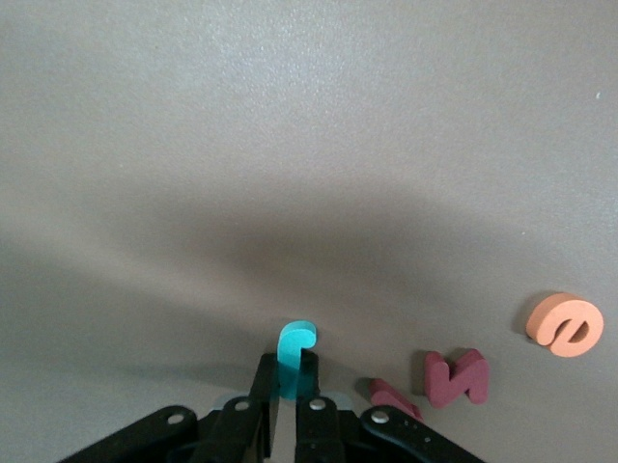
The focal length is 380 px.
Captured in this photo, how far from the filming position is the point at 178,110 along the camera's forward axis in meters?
0.133

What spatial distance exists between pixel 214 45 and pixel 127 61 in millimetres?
31

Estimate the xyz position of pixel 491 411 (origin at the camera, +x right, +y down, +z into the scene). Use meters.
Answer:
(0.080, 0.078, 0.165)

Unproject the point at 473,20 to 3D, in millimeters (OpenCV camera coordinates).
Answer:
(56, -74, 128)

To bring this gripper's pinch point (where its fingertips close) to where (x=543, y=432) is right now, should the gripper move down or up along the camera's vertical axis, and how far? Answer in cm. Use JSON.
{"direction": "down", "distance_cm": 2.7}

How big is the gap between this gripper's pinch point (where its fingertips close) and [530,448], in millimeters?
116

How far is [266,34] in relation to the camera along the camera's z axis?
127mm

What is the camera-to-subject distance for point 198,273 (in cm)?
14.7

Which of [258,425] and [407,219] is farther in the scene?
[407,219]

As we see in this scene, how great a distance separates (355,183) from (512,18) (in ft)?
0.254

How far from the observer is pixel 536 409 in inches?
6.50

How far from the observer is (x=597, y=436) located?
169 mm

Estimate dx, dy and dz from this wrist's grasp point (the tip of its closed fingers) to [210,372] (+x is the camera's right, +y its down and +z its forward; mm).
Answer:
(-32, -4, -7)

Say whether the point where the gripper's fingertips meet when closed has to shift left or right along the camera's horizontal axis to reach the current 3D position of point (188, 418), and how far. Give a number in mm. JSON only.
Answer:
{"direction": "left", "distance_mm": 26}

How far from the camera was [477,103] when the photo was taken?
5.27 inches

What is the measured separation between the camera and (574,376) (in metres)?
0.161

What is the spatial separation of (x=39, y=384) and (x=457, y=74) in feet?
0.680

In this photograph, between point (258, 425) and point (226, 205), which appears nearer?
point (258, 425)

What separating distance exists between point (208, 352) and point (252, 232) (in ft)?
0.181

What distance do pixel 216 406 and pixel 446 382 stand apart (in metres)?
0.098

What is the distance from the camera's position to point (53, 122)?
0.133 meters

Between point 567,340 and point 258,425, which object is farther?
point 567,340

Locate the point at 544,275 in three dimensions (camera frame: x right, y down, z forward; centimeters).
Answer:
(9.4, 1.6, 15.0)

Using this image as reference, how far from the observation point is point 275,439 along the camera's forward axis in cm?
16.6

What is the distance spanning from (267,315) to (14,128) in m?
0.115
